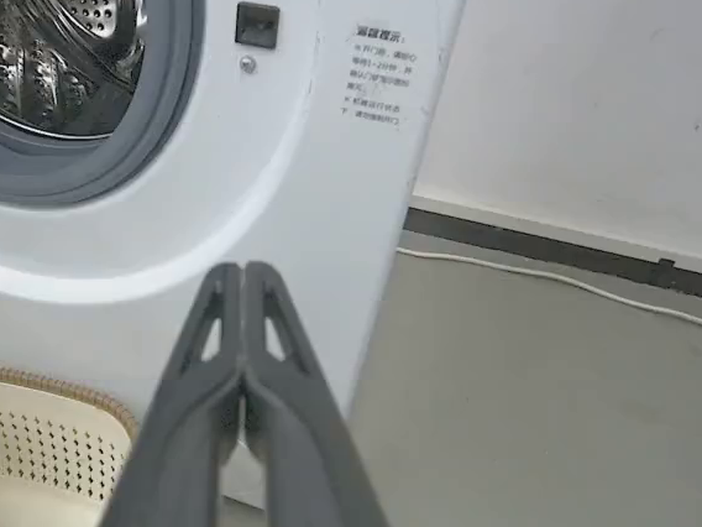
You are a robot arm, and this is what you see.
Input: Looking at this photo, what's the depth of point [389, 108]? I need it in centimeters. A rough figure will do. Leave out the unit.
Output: 31
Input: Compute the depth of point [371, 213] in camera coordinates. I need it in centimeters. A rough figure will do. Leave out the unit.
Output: 35
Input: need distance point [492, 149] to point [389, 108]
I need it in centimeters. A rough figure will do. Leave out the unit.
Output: 63
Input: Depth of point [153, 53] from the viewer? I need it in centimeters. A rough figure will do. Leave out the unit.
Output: 33
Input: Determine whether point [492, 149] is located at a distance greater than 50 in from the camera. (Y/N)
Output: N
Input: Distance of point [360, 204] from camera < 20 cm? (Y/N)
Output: N
